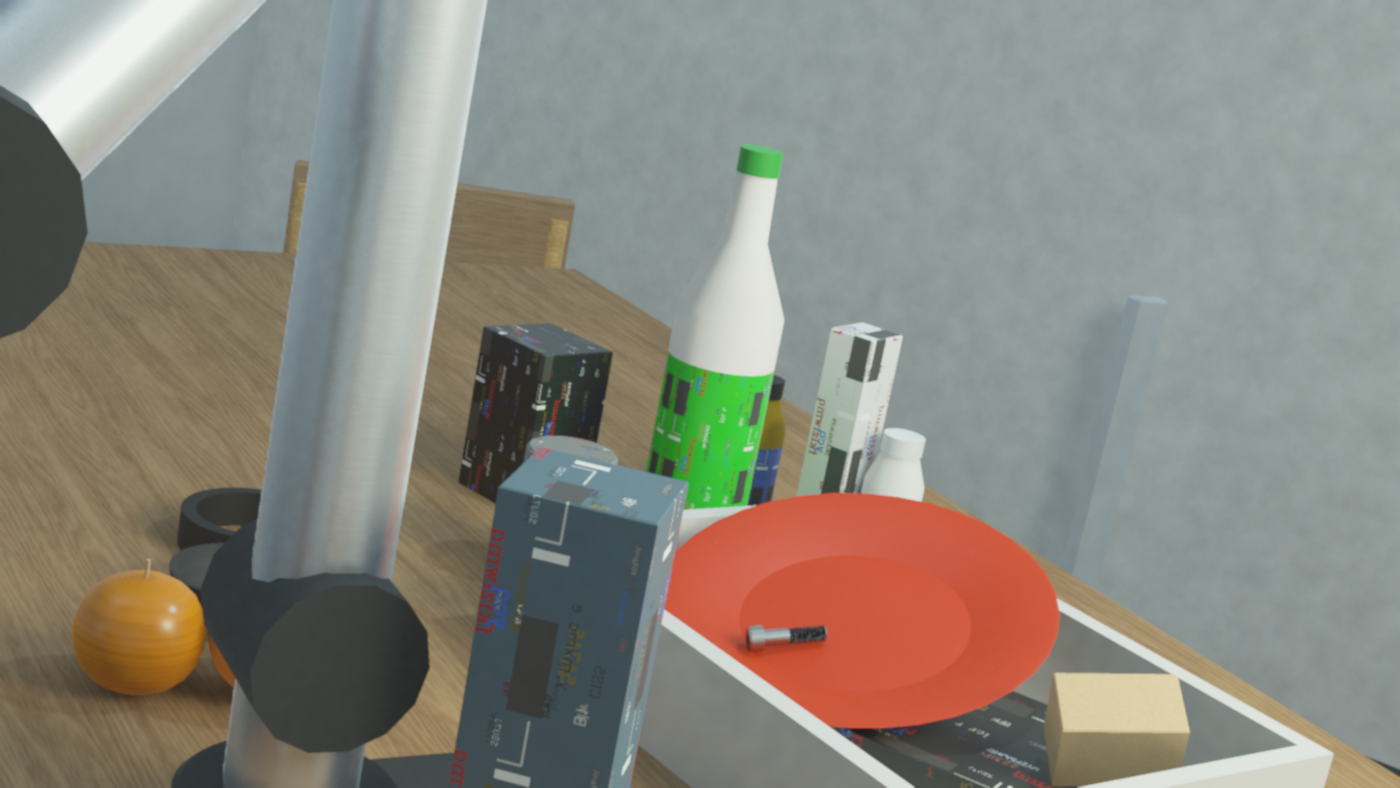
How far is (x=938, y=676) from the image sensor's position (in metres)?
1.196

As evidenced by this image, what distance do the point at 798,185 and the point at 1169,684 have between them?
328.5 cm

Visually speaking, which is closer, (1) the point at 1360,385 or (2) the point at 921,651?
(2) the point at 921,651

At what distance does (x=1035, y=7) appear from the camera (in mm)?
4010

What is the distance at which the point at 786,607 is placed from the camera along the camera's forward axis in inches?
49.59

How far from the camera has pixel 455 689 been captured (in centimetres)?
119.7

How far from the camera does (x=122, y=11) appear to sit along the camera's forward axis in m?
0.683

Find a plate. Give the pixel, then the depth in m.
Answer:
(880, 602), 1.263 m

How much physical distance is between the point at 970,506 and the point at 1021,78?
0.877 meters

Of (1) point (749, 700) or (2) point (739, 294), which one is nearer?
(1) point (749, 700)

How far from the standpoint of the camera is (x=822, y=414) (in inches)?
57.67

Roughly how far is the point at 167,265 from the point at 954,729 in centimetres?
110.7

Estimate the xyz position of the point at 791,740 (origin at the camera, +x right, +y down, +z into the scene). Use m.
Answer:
(0.047, 0.180, 1.062)

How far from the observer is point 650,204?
4.568 metres

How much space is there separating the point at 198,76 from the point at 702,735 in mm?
4217

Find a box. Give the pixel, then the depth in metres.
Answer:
[1113,727], 1.101 metres

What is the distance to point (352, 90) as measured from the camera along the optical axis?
2.831ft

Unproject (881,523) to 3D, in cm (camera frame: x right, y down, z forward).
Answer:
(11.7, 8.4, 132.6)

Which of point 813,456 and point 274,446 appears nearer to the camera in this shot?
point 274,446
